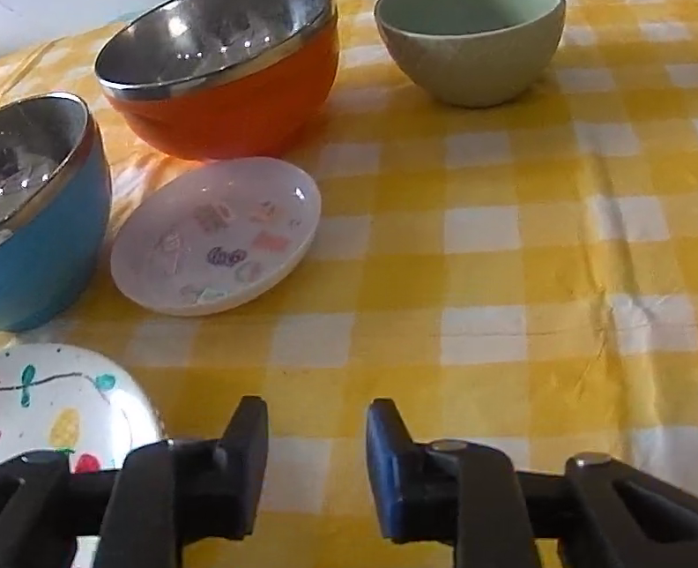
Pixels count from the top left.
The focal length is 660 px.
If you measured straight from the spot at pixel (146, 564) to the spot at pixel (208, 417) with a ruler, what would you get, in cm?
15.7
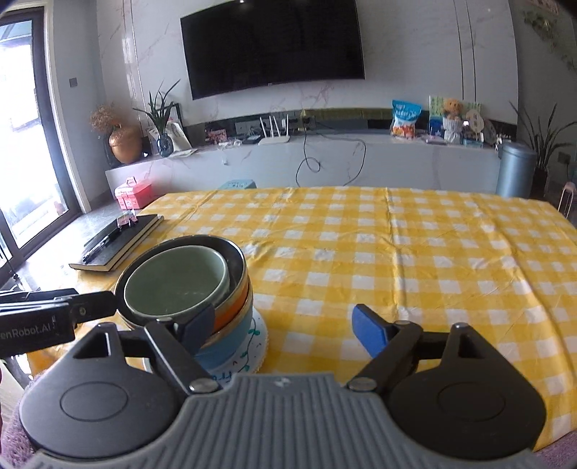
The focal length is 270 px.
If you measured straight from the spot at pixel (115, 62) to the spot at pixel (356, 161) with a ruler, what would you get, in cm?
215.9
